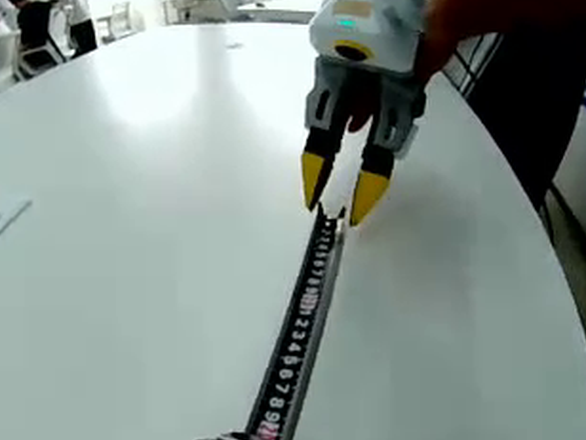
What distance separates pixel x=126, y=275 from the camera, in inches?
~12 in

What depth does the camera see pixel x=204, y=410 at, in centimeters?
~20 cm

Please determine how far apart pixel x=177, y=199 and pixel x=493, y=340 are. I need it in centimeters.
~31 cm

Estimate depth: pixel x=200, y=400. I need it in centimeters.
~21 cm

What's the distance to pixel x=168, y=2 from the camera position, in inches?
~172 in

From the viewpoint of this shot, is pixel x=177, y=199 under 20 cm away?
No

